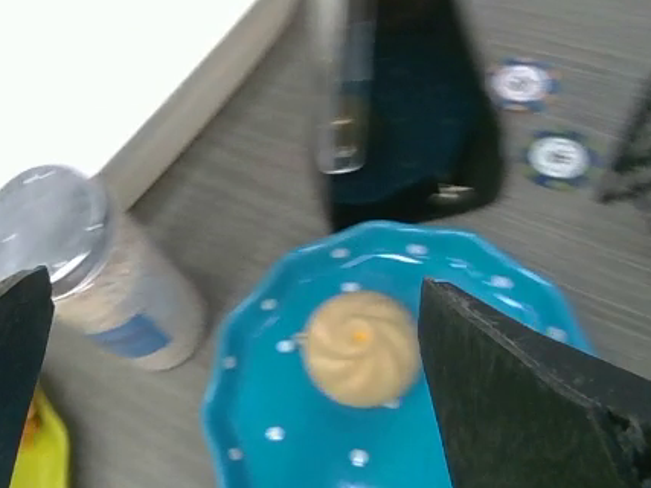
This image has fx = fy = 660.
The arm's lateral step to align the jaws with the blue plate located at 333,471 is 0.048 m to the right.
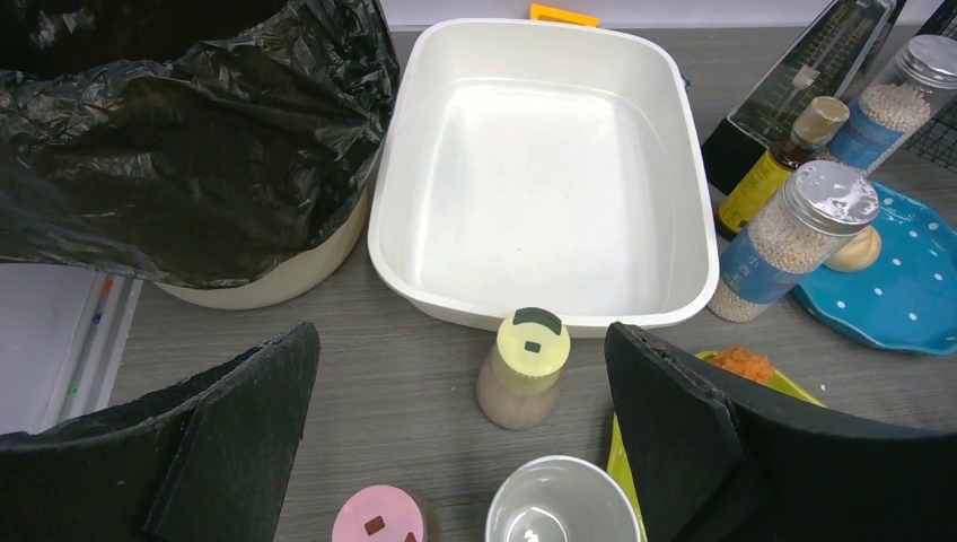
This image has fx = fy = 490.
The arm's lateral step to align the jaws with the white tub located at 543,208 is 0.070 m to the right.
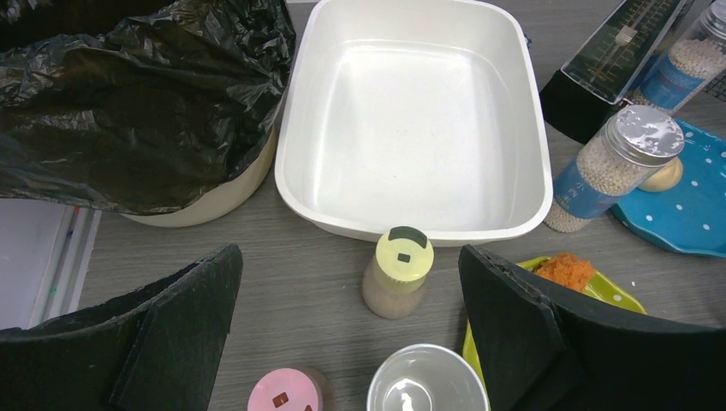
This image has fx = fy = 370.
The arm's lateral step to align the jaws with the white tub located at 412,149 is 0.067 m to the right.
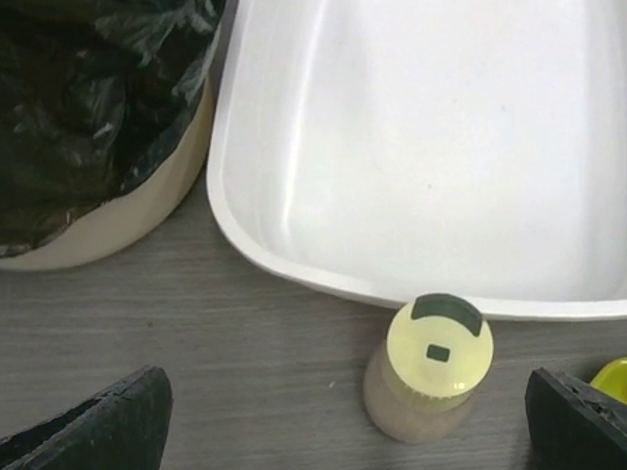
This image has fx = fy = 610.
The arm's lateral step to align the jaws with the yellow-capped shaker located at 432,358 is 0.031 m to the right.
